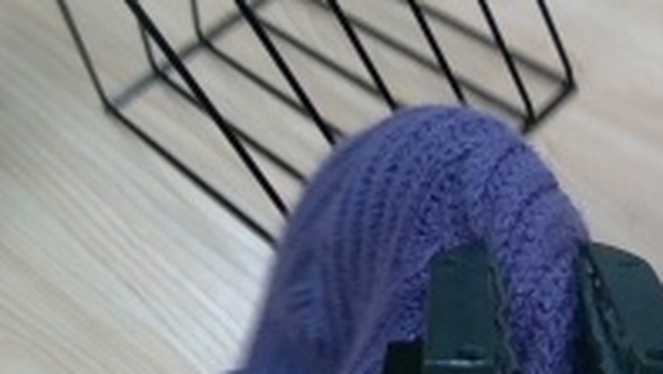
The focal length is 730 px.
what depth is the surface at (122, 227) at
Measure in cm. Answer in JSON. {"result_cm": 36.7}
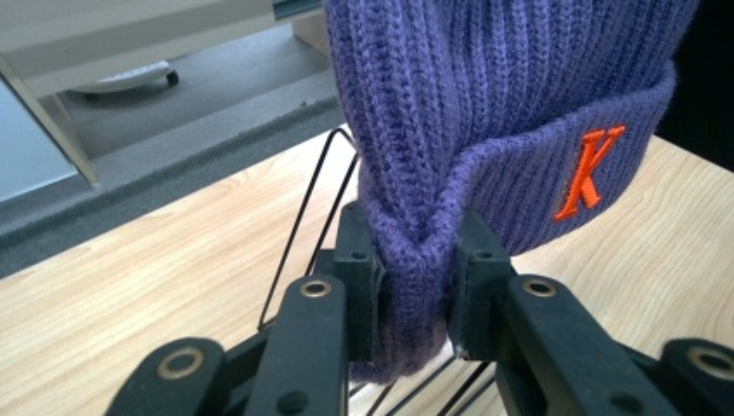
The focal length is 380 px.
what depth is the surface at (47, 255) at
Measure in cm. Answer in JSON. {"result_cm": 108.2}
